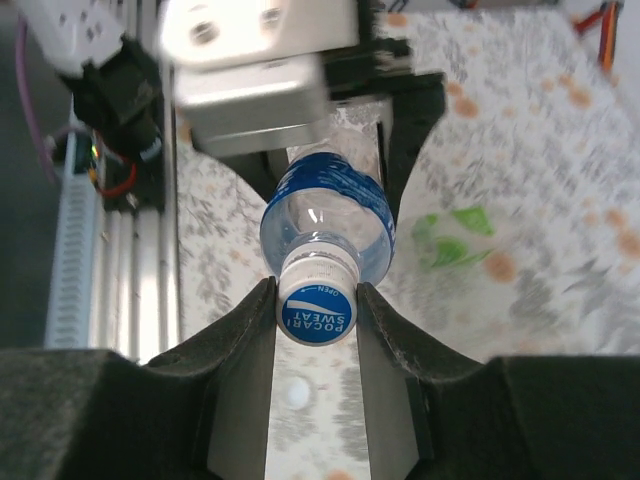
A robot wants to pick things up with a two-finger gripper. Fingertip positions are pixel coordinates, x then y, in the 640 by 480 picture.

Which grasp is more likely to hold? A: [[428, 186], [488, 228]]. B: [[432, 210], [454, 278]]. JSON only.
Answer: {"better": "B", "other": "slips"}

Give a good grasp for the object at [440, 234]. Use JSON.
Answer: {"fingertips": [[435, 209], [457, 278]]}

